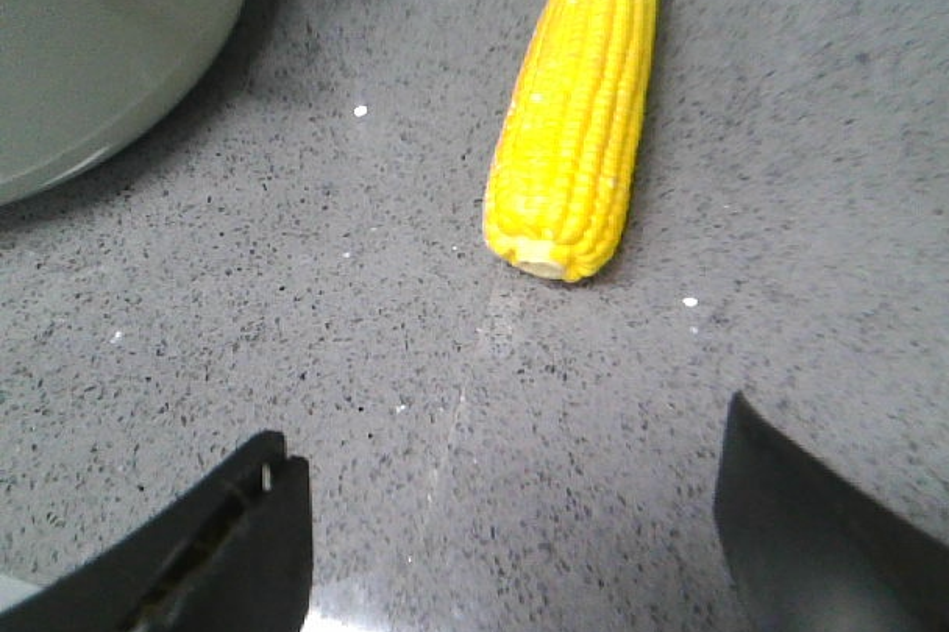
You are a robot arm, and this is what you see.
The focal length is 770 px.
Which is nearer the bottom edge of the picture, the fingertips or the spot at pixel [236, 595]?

The spot at pixel [236, 595].

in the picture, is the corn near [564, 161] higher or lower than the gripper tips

Higher.

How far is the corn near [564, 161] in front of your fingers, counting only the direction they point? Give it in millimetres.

Approx. 163 mm.

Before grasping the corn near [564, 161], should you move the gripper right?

Yes.

